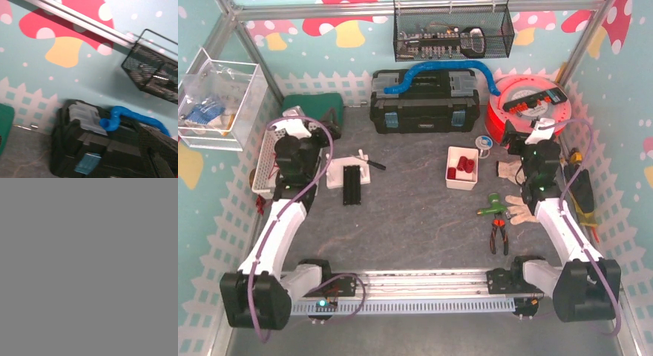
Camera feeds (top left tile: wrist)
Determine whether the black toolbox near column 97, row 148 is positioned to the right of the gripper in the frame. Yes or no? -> yes
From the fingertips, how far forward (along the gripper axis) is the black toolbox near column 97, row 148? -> To be level with the black toolbox near column 97, row 148, the gripper must still advance 0.216 m.
